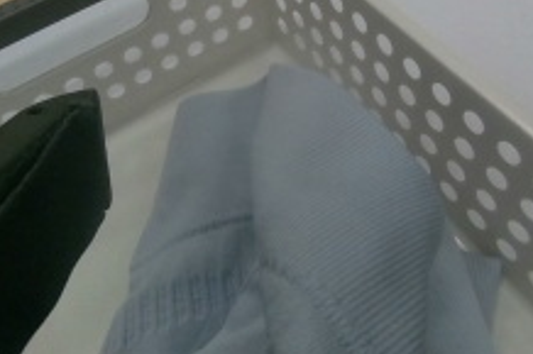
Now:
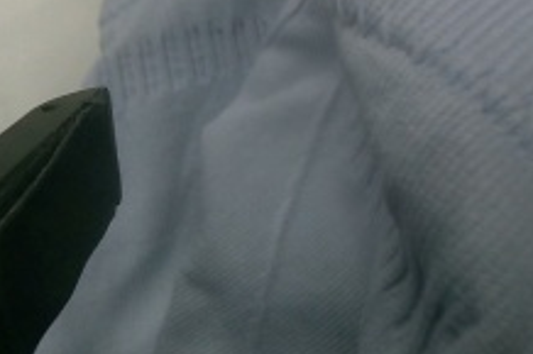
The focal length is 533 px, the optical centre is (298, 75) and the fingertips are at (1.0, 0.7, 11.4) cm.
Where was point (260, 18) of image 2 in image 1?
[243, 269]
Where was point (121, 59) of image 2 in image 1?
[142, 300]
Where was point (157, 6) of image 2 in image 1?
[172, 260]
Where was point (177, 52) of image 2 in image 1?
[182, 295]
